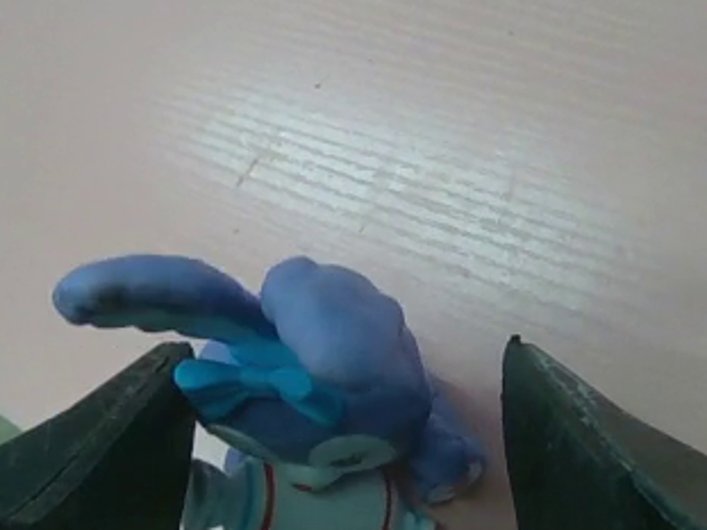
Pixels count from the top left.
Quick one: depth of the purple-blue bunny located at column 330, row 401? Reply in plain English.
Seen from the camera, the purple-blue bunny located at column 330, row 401 lies at a depth of 12.8cm.
Give me the depth of point column 308, row 381. Reply in plain English.
The camera is separated from point column 308, row 381 by 12.7cm.
I need the actual distance from point column 258, row 7 to the purple-blue bunny located at column 330, row 401, not the on-screen one. Reply in plain English.
The distance separating point column 258, row 7 and the purple-blue bunny located at column 330, row 401 is roughly 11.9cm.
When you look at this photo, can you tell me which of the two, point column 230, row 355 or point column 258, row 7, is positioned farther away from the camera that took it? Reply in plain English.
Of point column 230, row 355 and point column 258, row 7, the more distant from the viewpoint is point column 258, row 7.
What's the range from the camera to point column 458, row 5? Reply in plain English.
In this image, the depth of point column 458, row 5 is roughly 18.8cm.
How much distance separates the camera from point column 610, row 226? Reply in plain English.
In camera coordinates, point column 610, row 226 has a depth of 16.2cm.
Determine whether point column 380, row 267 or point column 103, row 417 is closer to the camera. Reply in plain English.
Out of point column 380, row 267 and point column 103, row 417, closest to the camera is point column 103, row 417.
